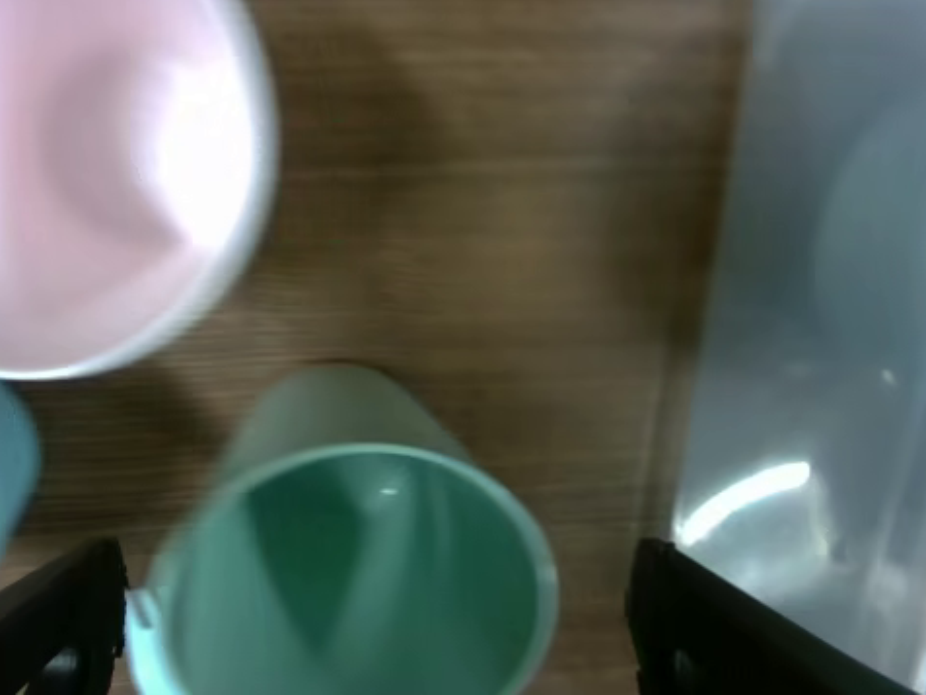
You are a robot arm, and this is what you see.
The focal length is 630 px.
How much does the wrist need to advance for the fingertips to be even with the green cup at (358, 567)?
Answer:
It's 66 mm.
aim check on the green cup at (358, 567), tolerance 30 mm
Answer:
No
